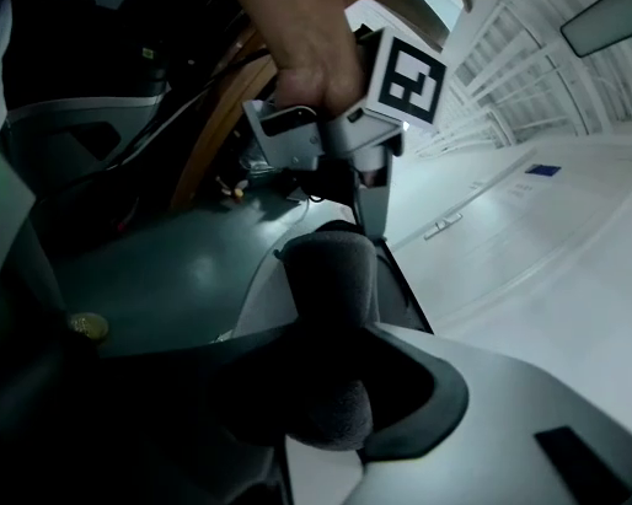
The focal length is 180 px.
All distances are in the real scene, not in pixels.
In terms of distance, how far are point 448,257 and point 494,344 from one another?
0.629 meters

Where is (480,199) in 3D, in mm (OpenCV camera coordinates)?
(1236, -376, 1052)

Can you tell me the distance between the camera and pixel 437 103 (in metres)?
0.095

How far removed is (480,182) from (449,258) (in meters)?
1.018

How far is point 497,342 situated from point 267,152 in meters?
0.741

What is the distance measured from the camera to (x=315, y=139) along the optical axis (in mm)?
129

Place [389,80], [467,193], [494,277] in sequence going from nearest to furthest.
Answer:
[389,80] → [494,277] → [467,193]

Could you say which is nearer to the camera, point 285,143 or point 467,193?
point 285,143

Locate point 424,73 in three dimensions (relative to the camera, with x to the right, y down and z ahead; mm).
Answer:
(74, -126, 82)

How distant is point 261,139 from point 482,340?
0.758 m

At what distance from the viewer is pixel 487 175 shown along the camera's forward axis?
1.204 meters

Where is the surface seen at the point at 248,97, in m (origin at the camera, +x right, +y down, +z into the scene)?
(-0.303, -0.640, 0.615)

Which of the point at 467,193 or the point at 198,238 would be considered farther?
the point at 467,193

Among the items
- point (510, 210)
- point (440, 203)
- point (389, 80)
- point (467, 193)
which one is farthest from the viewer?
point (440, 203)

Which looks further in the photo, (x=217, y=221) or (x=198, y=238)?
(x=217, y=221)

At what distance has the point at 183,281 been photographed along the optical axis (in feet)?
2.494

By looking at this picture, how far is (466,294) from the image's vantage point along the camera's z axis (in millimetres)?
637

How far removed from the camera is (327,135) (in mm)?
120

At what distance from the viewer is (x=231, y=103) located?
1.931ft

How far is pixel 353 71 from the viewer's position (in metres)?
0.090

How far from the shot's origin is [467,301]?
605mm

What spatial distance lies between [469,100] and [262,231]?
2.860 meters

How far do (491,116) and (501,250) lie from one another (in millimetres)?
1869
